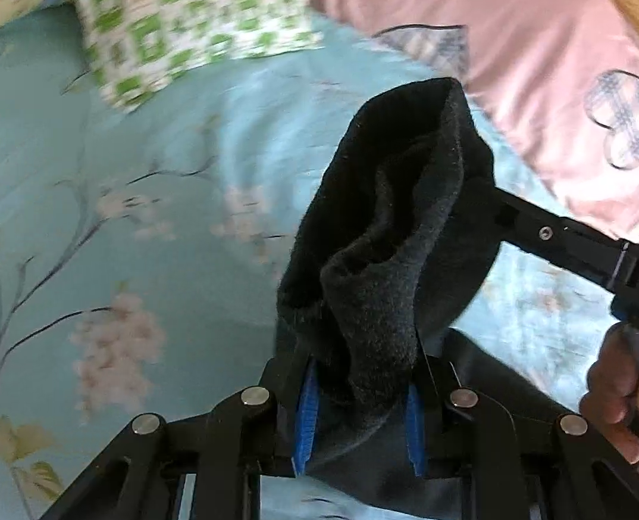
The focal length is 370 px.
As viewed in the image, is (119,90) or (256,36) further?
(256,36)

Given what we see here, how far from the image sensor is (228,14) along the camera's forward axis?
0.340 m

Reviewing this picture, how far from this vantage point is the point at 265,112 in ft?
1.212

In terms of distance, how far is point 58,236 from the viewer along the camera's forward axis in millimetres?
203

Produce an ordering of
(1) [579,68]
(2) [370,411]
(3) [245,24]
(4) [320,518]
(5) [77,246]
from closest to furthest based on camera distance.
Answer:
(2) [370,411] → (4) [320,518] → (5) [77,246] → (3) [245,24] → (1) [579,68]

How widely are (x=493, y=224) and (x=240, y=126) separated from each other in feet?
0.926

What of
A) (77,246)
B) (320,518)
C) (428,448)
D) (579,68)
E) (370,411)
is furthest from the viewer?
(579,68)

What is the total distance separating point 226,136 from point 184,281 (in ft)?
0.514

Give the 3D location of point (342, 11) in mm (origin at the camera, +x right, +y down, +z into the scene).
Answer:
(28, -402, 498)

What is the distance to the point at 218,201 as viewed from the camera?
0.939 ft

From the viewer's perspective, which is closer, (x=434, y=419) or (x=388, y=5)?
(x=434, y=419)

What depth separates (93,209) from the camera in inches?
8.93

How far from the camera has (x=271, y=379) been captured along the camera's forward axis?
3.70 inches

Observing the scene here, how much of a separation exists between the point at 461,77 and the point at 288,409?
595 millimetres

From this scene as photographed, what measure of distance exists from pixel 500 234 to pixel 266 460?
0.114 m

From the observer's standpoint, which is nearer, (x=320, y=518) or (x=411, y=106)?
(x=411, y=106)

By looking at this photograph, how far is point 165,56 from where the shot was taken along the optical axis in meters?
0.304

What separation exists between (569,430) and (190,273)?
0.232 meters

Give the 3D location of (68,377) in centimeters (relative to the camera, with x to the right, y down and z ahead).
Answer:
(-14.4, 6.8, 16.6)

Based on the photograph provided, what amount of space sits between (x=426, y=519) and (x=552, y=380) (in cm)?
23.9

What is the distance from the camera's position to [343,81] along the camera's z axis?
475mm

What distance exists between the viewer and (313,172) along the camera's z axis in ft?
1.164

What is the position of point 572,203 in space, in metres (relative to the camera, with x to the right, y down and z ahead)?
(0.491, -0.104, 0.586)
